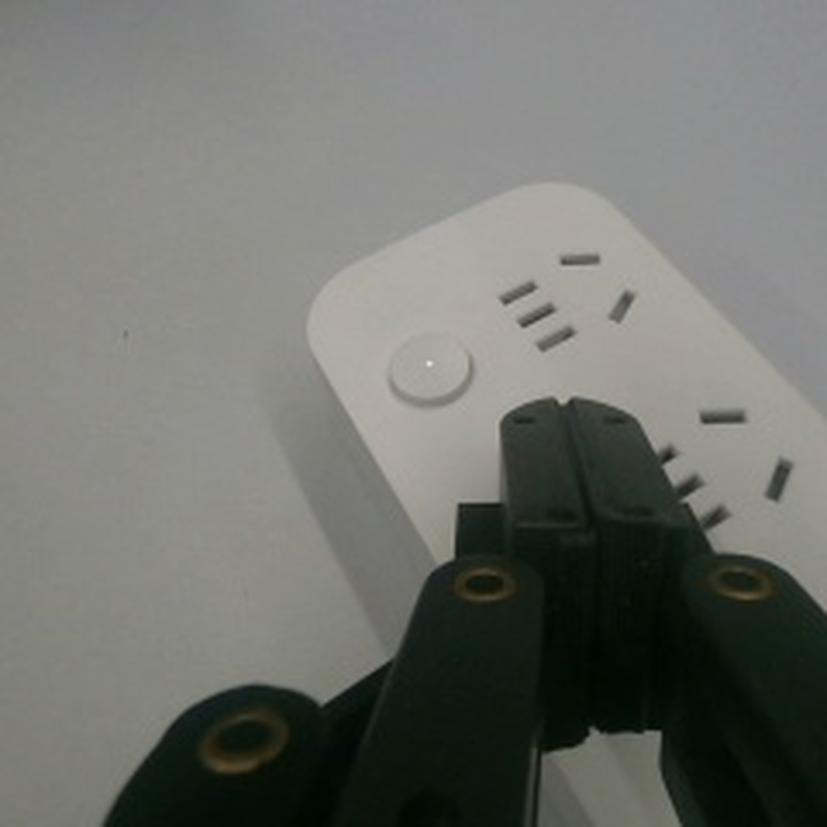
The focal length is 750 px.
<question>How wide is the round power button at pixel x=429, y=370, so I know how far to open the claw? Answer in millimetres.</question>
<answer>about 15 mm</answer>
<question>What's the range from the camera to the round power button at pixel x=429, y=370? Answer in millimetres.</question>
<answer>about 135 mm</answer>
